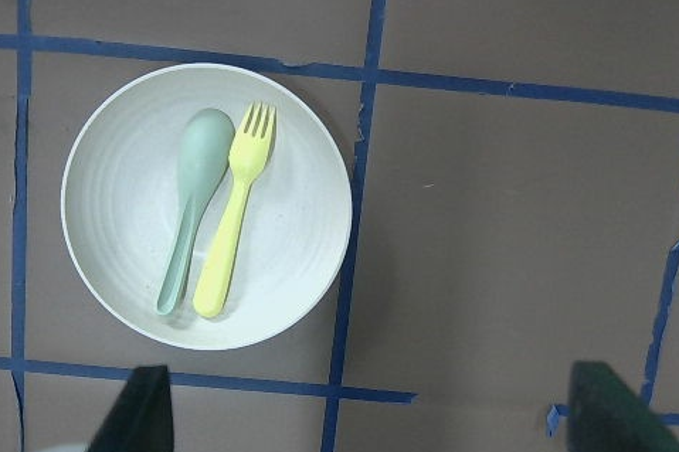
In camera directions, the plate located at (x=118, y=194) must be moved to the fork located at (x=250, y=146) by 93 millimeters to the right, 32 millimeters up and 13 millimeters back.
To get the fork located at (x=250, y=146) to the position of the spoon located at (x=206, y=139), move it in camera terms 30 millimeters to the left, 5 millimeters up and 0 millimeters back.
